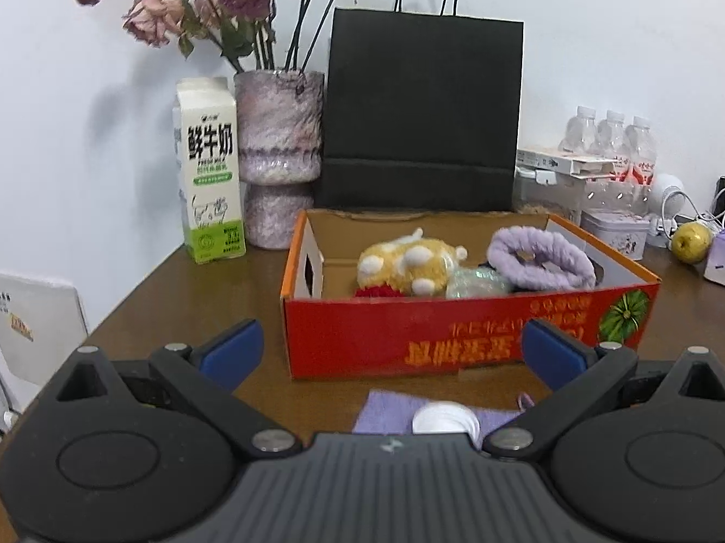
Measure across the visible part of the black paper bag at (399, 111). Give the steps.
Real span ≈ 25.5 cm
Opposite edges: (324, 106), (518, 121)
Apparent span = √((518 − 324)² + (121 − 106)²) = 195 px
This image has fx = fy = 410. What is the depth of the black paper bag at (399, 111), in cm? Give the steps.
Depth = focal length × real span ÷ apparent span = 410 × 25.5 ÷ 195 = 53.6 cm
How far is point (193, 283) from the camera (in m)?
0.430
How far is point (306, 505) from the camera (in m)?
0.044
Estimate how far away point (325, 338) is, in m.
0.277
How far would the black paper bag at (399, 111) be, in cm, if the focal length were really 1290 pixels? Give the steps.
Depth = focal length × real span ÷ apparent span = 1290 × 25.5 ÷ 195 = 168.7 cm
